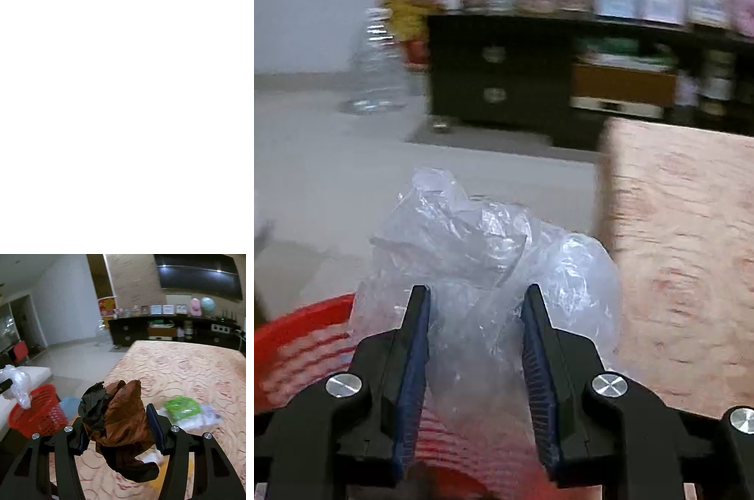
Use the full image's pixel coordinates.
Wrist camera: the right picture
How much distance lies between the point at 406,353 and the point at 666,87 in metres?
1.512

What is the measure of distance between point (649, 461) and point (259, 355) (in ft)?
0.887

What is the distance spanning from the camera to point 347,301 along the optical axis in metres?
0.303

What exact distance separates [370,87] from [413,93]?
0.240 meters

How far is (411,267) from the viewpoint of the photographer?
0.116 m

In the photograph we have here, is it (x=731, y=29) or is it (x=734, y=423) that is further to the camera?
(x=731, y=29)

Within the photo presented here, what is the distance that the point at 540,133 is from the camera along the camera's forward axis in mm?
1623

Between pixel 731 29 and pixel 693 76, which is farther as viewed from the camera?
pixel 693 76

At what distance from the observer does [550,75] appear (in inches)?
55.81

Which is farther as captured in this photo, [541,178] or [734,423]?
[541,178]

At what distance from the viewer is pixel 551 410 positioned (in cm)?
7.8

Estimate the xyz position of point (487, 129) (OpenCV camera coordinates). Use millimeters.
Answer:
(-58, -443, 1650)

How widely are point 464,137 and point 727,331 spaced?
1.375 m

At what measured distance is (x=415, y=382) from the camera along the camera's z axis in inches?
3.62

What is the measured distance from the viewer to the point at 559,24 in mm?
1310

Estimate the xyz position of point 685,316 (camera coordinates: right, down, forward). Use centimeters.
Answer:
(15.5, 6.0, 36.8)

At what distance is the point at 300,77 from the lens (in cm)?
209.9
